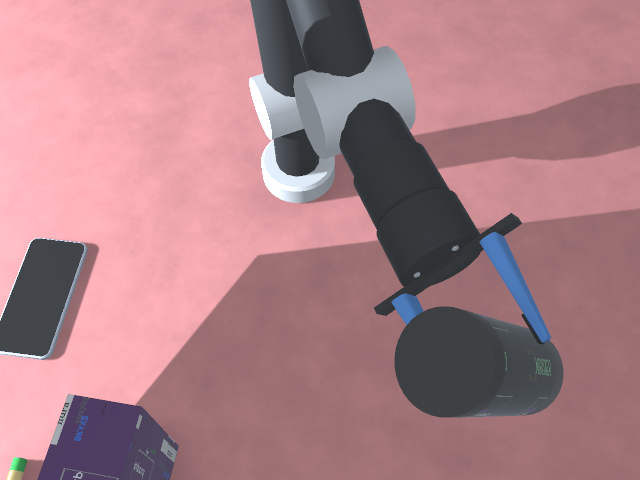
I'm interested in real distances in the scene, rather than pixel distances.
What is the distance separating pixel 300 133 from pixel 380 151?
290mm

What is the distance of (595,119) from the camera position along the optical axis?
3.050 feet

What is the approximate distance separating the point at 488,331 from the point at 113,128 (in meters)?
0.716

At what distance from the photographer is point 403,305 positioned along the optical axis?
484 millimetres

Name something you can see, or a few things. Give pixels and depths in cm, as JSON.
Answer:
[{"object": "bottle", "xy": [475, 366], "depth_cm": 36.2}]

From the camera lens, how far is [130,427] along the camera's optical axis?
0.576m

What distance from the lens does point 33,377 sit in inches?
30.13

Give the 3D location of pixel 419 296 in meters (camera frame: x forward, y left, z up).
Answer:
(0.805, -0.119, -0.068)

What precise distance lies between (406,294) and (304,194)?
0.385 metres

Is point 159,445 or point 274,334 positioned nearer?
point 159,445

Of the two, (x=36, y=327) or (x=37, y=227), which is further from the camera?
(x=37, y=227)

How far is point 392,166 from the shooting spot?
492mm

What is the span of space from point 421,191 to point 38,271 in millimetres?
543

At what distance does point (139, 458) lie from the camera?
59.9 centimetres

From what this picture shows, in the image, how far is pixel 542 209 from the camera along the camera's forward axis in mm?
861

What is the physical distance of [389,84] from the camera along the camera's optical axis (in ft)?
1.739

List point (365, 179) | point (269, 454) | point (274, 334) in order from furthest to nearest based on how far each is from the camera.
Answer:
point (274, 334)
point (269, 454)
point (365, 179)

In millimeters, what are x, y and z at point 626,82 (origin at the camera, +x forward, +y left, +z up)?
(961, -438, 225)
